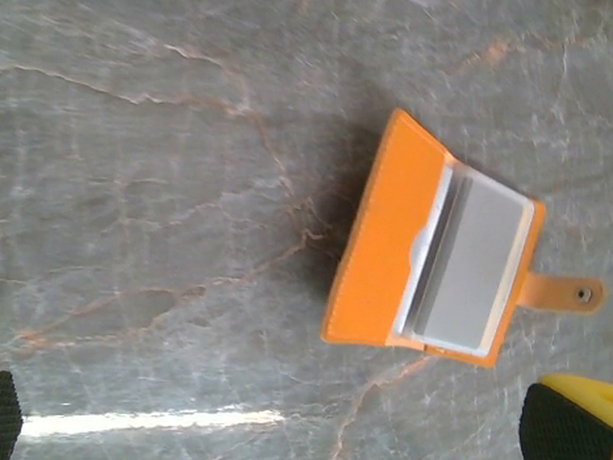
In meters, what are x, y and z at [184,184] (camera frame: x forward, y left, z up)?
(0.211, 0.051, 0.019)

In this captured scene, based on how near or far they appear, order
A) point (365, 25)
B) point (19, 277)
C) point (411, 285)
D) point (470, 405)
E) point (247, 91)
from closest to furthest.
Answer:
1. point (19, 277)
2. point (247, 91)
3. point (365, 25)
4. point (411, 285)
5. point (470, 405)

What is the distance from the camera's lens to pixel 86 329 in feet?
0.654

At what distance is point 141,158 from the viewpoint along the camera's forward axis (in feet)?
0.653

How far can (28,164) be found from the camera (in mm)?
178

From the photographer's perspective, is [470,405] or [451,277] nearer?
[451,277]

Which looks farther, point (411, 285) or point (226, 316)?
point (411, 285)

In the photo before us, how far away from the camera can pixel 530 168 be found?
32.1 cm

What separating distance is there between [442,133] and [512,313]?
0.120 meters

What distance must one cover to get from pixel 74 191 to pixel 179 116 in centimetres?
5.1

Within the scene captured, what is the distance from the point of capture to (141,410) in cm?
21.7

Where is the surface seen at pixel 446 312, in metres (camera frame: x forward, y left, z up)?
(0.280, -0.073, -0.043)

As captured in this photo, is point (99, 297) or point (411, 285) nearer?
point (99, 297)

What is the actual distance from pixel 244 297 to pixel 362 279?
0.054m

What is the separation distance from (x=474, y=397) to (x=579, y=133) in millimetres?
179

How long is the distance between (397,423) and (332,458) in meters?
0.044

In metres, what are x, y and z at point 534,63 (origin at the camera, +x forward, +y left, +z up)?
(0.308, -0.133, 0.098)

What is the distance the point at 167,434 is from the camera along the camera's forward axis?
226 millimetres

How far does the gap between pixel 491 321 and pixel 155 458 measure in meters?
0.193

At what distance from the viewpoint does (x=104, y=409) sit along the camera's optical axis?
8.22 inches

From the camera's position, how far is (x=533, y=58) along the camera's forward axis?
1.008ft

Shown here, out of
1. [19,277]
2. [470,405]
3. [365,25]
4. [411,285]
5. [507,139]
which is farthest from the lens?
[470,405]

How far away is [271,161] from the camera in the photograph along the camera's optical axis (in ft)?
0.753
